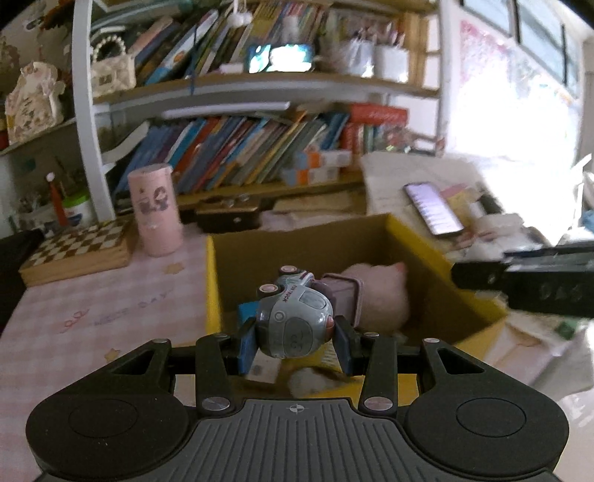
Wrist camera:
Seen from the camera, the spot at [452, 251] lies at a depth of 46.0 cm.
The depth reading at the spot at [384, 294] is 28.5 cm.
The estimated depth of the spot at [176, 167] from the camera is 61.4 cm.
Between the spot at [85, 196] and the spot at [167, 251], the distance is 34.1 cm.
